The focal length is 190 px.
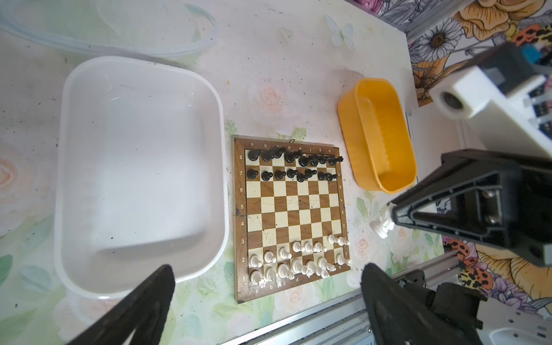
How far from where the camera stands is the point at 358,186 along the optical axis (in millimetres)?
465

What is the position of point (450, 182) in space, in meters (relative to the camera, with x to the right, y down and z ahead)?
(0.154, 0.013, 0.165)

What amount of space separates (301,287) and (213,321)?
158 mm

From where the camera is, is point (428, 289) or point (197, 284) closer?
point (197, 284)

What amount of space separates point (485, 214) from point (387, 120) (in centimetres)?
40.2

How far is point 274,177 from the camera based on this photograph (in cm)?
34.8

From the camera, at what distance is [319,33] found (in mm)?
488

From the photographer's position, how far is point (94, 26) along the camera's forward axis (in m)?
0.276

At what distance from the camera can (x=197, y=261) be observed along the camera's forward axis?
0.809 feet

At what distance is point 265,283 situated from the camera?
0.310 metres

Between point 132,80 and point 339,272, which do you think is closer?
point 132,80

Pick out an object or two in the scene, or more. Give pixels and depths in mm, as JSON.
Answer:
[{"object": "glossy black chessmen", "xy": [278, 174], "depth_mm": 345}, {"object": "white rows", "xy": [269, 256], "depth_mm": 313}]

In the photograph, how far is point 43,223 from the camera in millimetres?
224

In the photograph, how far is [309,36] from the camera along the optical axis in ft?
1.536

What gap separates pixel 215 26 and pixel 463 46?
0.766m

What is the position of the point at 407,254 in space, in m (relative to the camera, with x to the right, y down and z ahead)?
(0.363, 0.215, 0.508)

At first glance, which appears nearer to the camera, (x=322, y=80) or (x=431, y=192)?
(x=431, y=192)

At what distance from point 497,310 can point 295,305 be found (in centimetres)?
32.4
